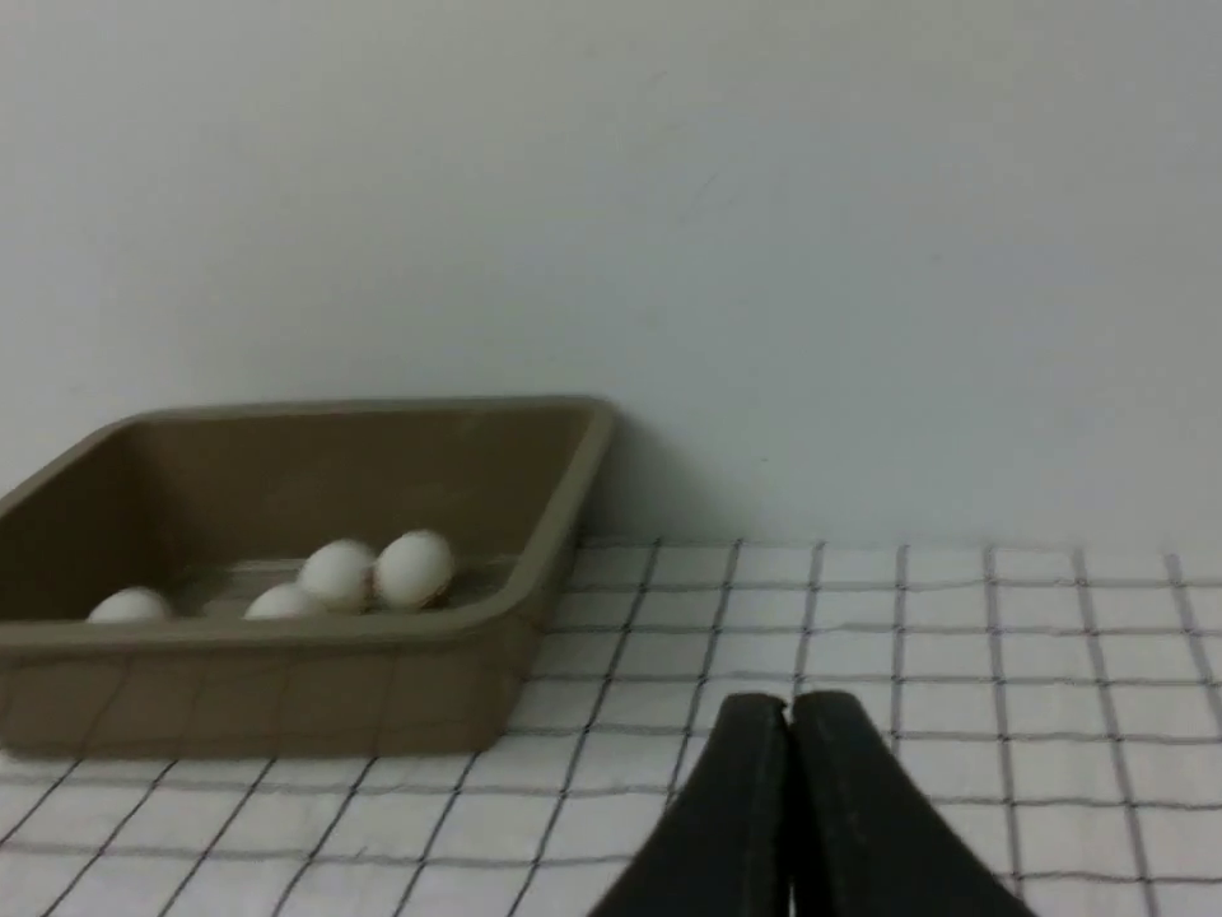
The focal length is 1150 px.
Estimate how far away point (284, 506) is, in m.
0.681
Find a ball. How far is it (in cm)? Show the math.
Position in the image: (414, 571)
Edges: (379, 595), (448, 544)
Apparent size = sqrt((448 - 379)**2 + (595 - 544)**2) = 86 px
Physical size ~ 4.5 cm
Depth = focal length * physical size / apparent size = 1150 * 4.5 / 86 = 60.2 cm
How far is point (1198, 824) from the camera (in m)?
0.459
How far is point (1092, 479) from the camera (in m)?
0.624
